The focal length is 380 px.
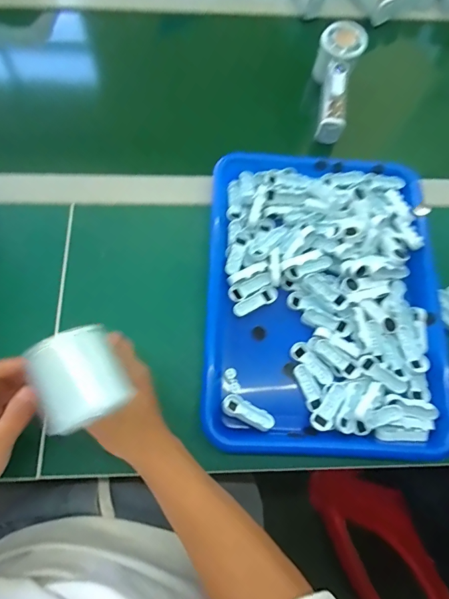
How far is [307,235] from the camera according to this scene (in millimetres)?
435

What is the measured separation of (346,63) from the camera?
0.500 m

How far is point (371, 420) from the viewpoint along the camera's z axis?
0.380m

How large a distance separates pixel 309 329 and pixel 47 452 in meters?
0.291

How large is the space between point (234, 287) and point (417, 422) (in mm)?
228

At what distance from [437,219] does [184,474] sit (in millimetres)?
409

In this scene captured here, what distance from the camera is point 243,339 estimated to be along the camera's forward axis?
1.359 ft

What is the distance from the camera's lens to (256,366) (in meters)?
0.408

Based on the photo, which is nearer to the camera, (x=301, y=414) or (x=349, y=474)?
(x=301, y=414)

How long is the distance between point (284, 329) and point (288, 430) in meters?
0.106

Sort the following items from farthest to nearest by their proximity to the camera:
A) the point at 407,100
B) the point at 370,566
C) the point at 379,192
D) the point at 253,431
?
the point at 407,100
the point at 370,566
the point at 379,192
the point at 253,431

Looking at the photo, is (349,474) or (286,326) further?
(349,474)

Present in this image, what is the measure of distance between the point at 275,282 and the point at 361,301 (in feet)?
0.308

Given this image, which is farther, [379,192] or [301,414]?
[379,192]

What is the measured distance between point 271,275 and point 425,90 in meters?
1.131

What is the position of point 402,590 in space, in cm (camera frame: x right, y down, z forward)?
(41.4, 67.7, 91.7)

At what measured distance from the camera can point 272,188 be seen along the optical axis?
17.61 inches

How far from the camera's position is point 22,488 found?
17.37 inches

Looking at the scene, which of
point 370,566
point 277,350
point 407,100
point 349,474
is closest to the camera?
point 277,350

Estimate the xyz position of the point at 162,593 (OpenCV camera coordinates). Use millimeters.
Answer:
(-57, 273, 361)

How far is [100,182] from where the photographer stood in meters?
0.472

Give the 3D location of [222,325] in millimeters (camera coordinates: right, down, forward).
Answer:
(-2, 27, 409)

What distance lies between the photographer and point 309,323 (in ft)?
1.384
